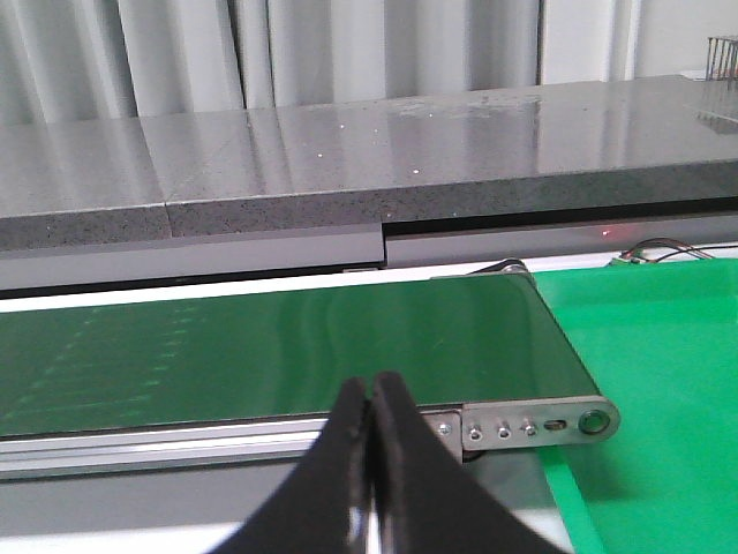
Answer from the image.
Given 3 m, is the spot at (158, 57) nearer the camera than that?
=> Yes.
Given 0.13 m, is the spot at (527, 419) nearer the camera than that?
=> No.
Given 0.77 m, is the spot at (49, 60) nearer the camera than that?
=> No.
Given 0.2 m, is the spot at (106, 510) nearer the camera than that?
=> No.
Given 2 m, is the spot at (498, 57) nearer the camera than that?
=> Yes.
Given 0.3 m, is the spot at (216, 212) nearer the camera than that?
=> No.
